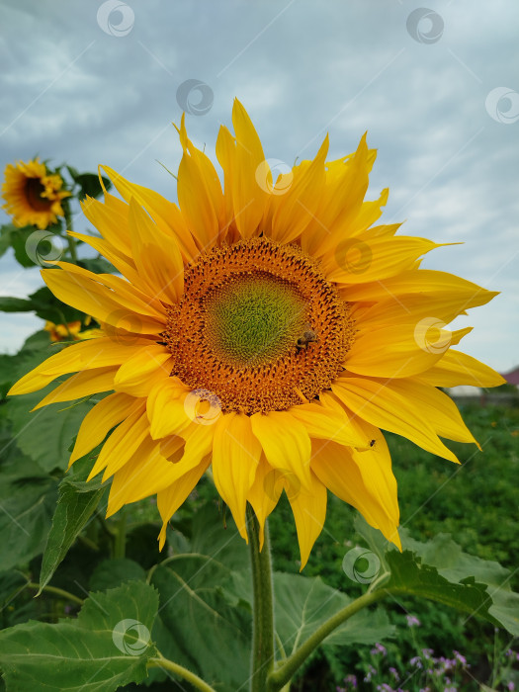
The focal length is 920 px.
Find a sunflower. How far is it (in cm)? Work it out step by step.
Pixel: (260, 338)
Edges: (46, 283), (501, 382)
Apparent size = sqrt((501 - 46)^2 + (382 - 283)^2) = 466 px
True size: about 25.9 cm
Depth = focal length * true size / apparent size = 920 * 25.9 / 466 = 51.1 cm
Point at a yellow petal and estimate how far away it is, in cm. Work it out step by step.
Pixel: (420, 288)
Edges: (343, 290), (495, 294)
Apparent size = sqrt((495 - 343)^2 + (294 - 290)^2) = 152 px
True size: about 8.7 cm
Depth = focal length * true size / apparent size = 920 * 8.7 / 152 = 52.7 cm
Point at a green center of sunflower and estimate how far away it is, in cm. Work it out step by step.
Pixel: (255, 318)
Edges: (208, 329), (304, 307)
Apparent size = sqrt((304 - 208)^2 + (329 - 307)^2) = 98 px
True size: about 5.9 cm
Depth = focal length * true size / apparent size = 920 * 5.9 / 98 = 55.4 cm
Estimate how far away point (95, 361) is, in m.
0.480
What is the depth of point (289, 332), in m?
0.547
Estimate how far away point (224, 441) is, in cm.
47.6
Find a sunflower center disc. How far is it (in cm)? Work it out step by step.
Pixel: (258, 327)
Edges: (167, 311), (351, 341)
Apparent size = sqrt((351 - 167)^2 + (341 - 311)^2) = 186 px
True size: about 10.9 cm
Depth = focal length * true size / apparent size = 920 * 10.9 / 186 = 53.9 cm
